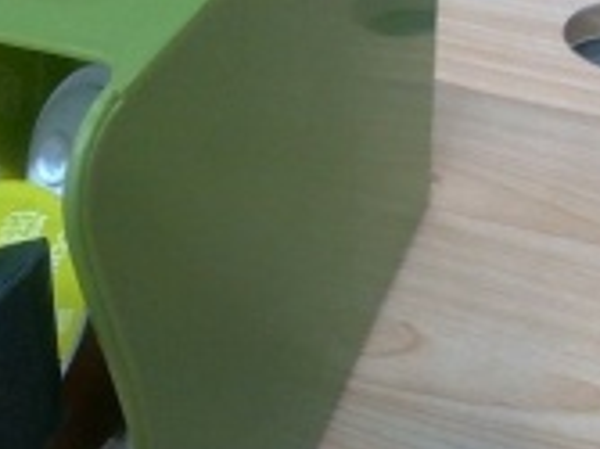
Question: depth from camera for the point at (228, 307)
In m, please. A rough figure will do.
Answer: Depth: 0.12 m.

Question: Depth reading at the point at (23, 23), in m? A rough figure will do.
Answer: Maybe 0.09 m.

Question: between the point at (339, 264) and the point at (282, 109) which is further from camera
Answer: The point at (339, 264) sits farther back.

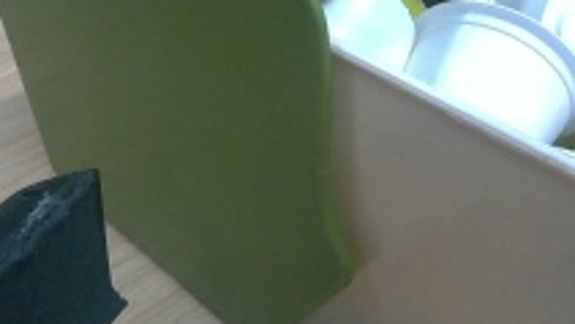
Question: depth from camera for the point at (143, 189)
In m, please. A rough figure will do.
Answer: Depth: 0.18 m.

Question: Depth reading at the drawer at (461, 268), in m? A rough figure will do.
Answer: Maybe 0.09 m.

Question: between the point at (347, 58) and the point at (412, 6) which is further from camera
Answer: The point at (412, 6) sits farther back.

